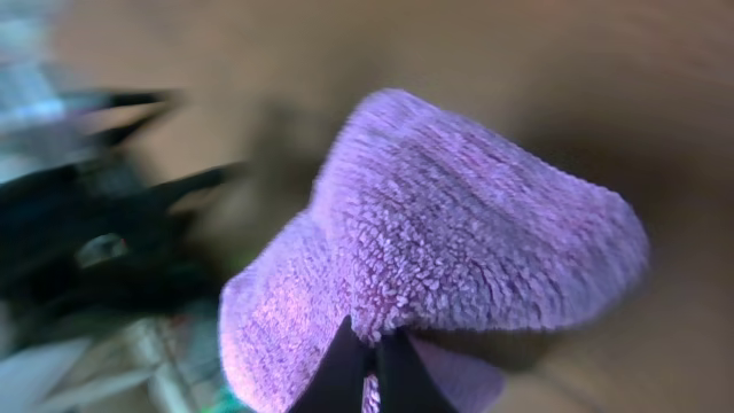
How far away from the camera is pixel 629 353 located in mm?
235

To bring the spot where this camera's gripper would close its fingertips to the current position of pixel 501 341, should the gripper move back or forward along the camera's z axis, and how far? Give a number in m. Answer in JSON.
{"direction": "forward", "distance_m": 0.173}

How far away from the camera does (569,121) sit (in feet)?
0.856

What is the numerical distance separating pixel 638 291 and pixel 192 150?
43.3cm

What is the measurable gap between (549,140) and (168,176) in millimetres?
404

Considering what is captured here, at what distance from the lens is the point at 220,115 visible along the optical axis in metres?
0.409

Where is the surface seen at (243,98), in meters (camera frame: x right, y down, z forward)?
(-0.128, -0.114, 0.396)

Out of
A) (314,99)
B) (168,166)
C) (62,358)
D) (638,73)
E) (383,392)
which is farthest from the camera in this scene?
(168,166)

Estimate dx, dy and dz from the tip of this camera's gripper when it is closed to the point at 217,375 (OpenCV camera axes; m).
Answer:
(-0.135, 0.123, 0.248)

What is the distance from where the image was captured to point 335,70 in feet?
1.145

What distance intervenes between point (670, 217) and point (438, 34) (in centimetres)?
21.2

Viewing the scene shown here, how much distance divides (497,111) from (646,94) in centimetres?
9.4

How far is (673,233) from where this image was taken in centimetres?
23.0

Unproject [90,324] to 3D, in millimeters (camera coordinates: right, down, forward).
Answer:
(-202, 88, 272)

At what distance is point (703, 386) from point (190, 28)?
0.565 metres

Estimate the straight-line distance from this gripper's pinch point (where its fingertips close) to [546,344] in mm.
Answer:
213

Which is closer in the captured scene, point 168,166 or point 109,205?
point 109,205

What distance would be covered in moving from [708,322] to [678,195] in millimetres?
77

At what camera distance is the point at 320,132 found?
0.350 metres

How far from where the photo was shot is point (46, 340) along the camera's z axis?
0.826 ft

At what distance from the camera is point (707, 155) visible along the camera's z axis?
227 millimetres

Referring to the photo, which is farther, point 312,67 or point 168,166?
point 168,166

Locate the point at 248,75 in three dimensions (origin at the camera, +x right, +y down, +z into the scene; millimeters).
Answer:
(-123, -138, 396)

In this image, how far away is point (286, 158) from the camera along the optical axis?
365 mm

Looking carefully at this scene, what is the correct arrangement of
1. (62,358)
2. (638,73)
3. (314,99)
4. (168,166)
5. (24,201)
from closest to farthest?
1. (24,201)
2. (638,73)
3. (62,358)
4. (314,99)
5. (168,166)

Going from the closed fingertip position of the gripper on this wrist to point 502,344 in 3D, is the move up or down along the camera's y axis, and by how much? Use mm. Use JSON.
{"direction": "down", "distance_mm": 66}

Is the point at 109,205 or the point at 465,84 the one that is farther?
the point at 465,84
